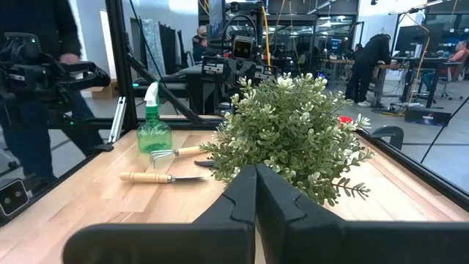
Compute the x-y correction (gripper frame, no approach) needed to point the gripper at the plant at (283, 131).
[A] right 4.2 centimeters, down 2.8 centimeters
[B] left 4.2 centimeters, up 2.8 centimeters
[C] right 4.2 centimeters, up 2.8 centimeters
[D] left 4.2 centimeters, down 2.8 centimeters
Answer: A
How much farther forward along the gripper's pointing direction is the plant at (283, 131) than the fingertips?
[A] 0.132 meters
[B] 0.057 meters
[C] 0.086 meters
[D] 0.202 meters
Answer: A
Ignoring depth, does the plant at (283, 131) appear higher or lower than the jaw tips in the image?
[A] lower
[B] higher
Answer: B
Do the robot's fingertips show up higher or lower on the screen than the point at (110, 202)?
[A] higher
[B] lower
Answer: A
